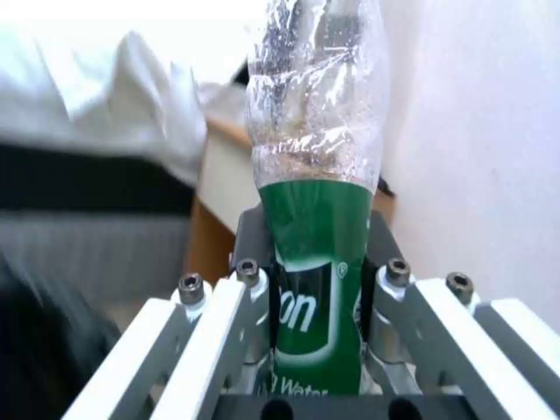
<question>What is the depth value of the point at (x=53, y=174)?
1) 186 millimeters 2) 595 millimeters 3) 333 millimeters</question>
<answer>2</answer>
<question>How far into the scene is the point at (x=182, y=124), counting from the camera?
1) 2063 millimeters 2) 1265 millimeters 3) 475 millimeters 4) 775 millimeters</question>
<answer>4</answer>
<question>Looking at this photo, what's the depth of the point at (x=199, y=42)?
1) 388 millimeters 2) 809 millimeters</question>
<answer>2</answer>
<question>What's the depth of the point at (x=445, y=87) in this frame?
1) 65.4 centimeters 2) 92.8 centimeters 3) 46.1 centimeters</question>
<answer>1</answer>
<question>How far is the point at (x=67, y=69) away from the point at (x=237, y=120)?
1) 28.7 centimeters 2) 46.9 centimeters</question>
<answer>2</answer>
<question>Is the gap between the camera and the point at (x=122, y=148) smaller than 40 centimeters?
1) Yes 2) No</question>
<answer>2</answer>
